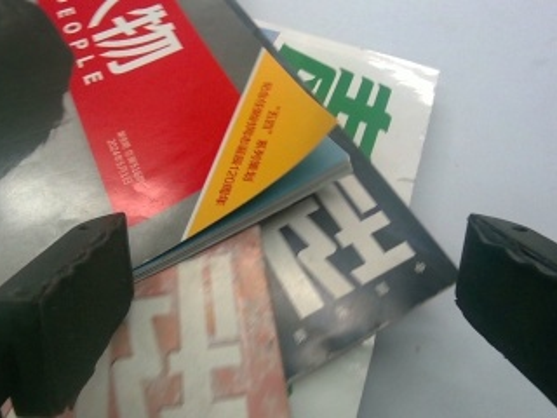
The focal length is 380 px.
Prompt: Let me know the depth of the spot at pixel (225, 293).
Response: 9.8 cm.

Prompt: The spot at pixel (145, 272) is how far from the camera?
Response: 9.8 cm.

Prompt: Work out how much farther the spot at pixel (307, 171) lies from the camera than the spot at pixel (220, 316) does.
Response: 2.3 cm.

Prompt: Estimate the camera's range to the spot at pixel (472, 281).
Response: 8.3 cm.

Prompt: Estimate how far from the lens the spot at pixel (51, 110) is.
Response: 12.3 cm.

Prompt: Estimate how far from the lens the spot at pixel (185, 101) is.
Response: 12.5 cm.

